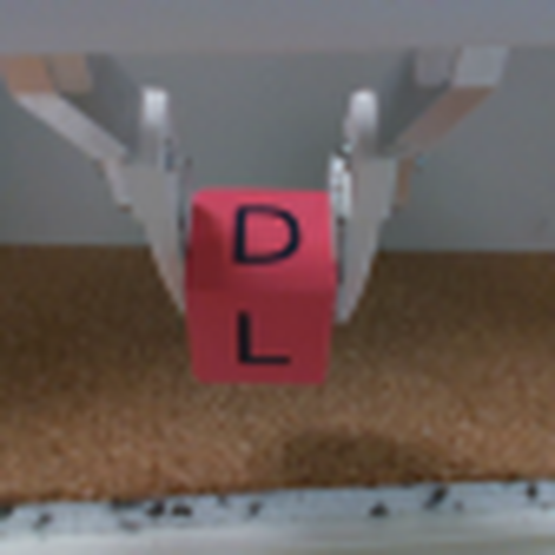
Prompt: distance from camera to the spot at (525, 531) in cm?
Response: 20.8cm.

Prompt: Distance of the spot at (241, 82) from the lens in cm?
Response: 44.0cm.

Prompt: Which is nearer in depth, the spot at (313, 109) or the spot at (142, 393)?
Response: The spot at (142, 393).

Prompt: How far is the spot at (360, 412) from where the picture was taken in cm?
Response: 24.7cm.

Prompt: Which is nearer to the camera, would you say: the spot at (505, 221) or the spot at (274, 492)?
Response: The spot at (274, 492).

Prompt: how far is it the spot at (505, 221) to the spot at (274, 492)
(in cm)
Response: 35.0cm.

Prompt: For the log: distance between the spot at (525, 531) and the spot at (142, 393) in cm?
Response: 13.5cm.

